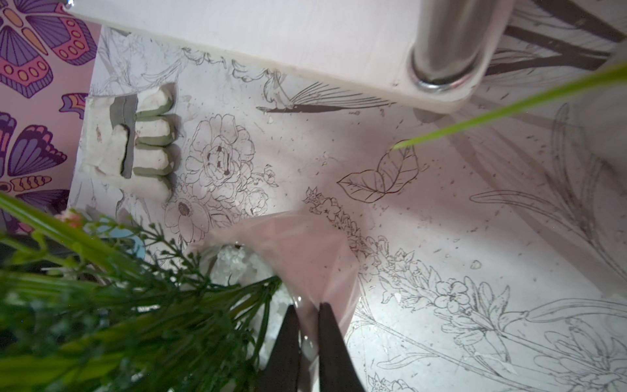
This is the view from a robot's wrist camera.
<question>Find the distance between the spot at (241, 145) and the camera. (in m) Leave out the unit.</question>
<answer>0.245</answer>
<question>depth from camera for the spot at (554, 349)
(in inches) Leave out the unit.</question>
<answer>5.3</answer>
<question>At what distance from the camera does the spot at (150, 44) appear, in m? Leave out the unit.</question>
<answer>0.325</answer>
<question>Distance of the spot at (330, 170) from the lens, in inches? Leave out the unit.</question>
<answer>7.8</answer>
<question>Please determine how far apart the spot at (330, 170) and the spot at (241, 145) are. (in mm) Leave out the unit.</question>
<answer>109</answer>
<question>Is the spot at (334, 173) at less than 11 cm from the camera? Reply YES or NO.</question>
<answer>NO.</answer>
